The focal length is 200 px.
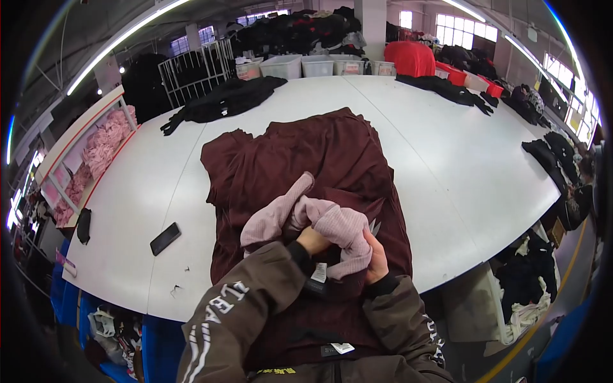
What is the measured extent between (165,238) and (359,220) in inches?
28.44

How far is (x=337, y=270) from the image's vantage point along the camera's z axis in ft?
1.138

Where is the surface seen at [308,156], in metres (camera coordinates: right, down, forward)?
(0.000, -0.115, 0.650)

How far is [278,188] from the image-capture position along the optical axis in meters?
0.573

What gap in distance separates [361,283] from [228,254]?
33.6 centimetres

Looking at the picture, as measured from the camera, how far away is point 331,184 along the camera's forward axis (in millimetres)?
568

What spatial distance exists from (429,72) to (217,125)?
4872 mm

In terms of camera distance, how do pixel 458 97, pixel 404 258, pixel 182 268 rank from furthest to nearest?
1. pixel 458 97
2. pixel 182 268
3. pixel 404 258

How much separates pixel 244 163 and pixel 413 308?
60.8 centimetres

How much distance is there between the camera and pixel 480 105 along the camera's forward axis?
5.027ft

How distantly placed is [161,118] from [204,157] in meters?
1.619

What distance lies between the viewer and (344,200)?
0.453 m

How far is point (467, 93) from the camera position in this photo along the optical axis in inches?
58.59

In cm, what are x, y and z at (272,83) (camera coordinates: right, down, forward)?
(-33.5, -99.6, 160.5)

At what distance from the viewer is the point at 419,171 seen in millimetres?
781

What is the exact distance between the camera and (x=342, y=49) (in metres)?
4.223

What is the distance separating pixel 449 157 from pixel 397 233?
0.705m

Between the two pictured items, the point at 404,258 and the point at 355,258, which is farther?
the point at 404,258

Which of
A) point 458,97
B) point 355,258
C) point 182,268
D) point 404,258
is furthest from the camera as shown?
point 458,97

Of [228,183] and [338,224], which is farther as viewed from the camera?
[228,183]

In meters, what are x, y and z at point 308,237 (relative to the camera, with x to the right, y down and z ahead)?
(0.000, 0.095, 0.393)

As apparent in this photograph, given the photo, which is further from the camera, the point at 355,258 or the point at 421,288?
the point at 421,288

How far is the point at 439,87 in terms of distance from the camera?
1.418m
